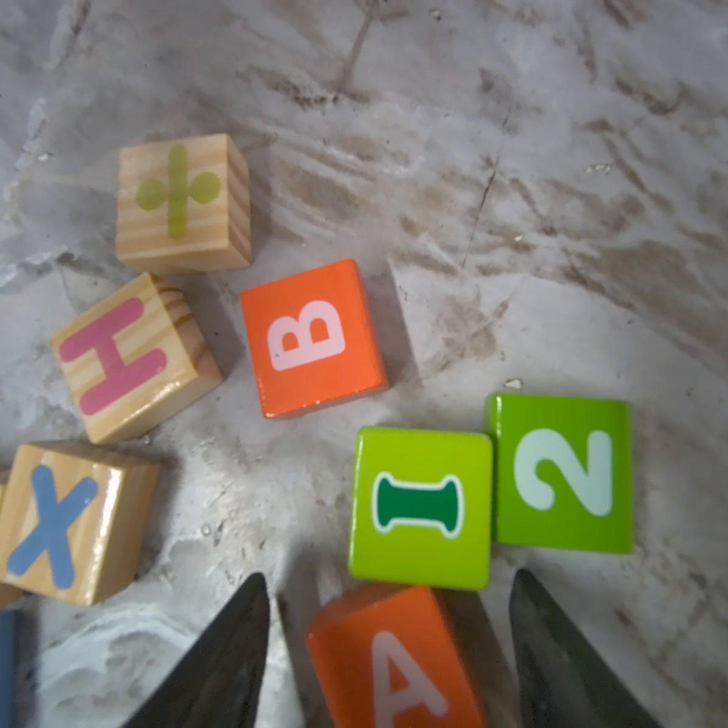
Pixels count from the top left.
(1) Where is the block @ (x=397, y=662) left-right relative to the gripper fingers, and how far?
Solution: Right 0.1 cm
